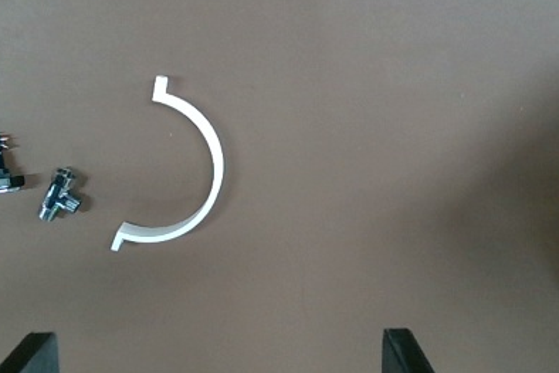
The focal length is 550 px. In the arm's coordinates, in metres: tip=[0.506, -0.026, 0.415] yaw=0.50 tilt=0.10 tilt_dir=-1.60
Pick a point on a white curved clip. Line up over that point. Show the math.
White curved clip: at (129, 231)
Spot straight below the gripper: (267, 126)
Gap right in the image: about -0.149 m
Gap up in the image: about -0.111 m
Image right, in the arm's axes = (cos(yaw), sin(yaw)) = (cos(0.50), sin(0.50)) = (0.878, 0.479)
Image up, in the arm's axes = (-sin(yaw), cos(yaw)) = (-0.479, 0.878)
Move = gap right * image right + gap up * image up = -0.149 * (0.878, 0.479) + (-0.111) * (-0.479, 0.878) = (-0.078, -0.169) m
Target = tip + move = (0.506, -0.026) + (-0.078, -0.169) = (0.428, -0.195) m
Distance to move = sqrt((-0.078)^2 + (-0.169)^2) = 0.186 m
Lined up already (within 0.02 m)? 0.186 >= 0.02, so no
